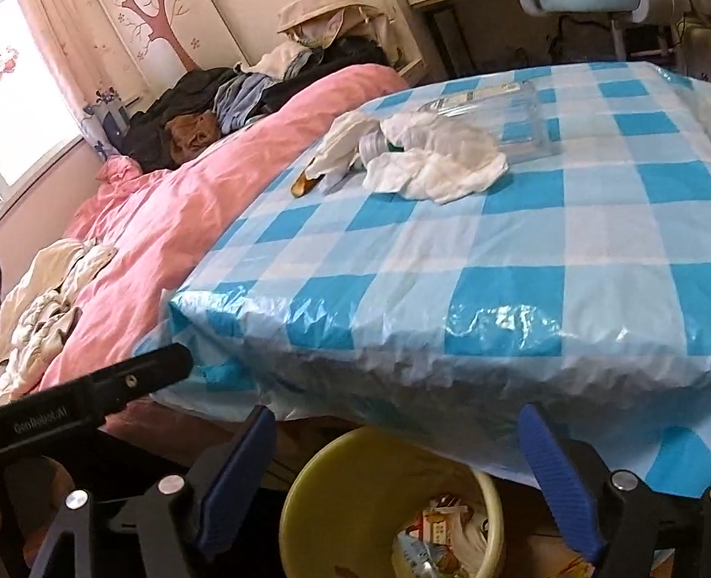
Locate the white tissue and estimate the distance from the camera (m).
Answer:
[440, 158], 0.263 m

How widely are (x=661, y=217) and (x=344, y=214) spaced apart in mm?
245

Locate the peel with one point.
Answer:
(303, 185)

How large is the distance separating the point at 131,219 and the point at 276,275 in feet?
2.440

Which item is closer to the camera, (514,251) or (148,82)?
(514,251)

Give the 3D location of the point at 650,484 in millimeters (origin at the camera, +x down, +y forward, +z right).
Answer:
(105, 128, 157)

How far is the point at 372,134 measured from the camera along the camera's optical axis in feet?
1.009

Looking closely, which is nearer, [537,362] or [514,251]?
[537,362]

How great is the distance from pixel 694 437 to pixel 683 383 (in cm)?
4.3

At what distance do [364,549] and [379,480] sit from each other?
0.108 meters

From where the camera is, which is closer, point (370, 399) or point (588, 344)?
point (588, 344)

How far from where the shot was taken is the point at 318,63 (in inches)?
36.92

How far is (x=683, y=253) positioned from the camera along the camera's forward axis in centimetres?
12.7

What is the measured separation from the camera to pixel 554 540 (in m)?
0.338

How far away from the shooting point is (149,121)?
1.304 metres

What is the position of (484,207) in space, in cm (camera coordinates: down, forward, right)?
(-5.6, 23.2, 8.6)

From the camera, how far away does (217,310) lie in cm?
29.6

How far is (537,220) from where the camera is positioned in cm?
19.7

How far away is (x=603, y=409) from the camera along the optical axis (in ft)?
0.440
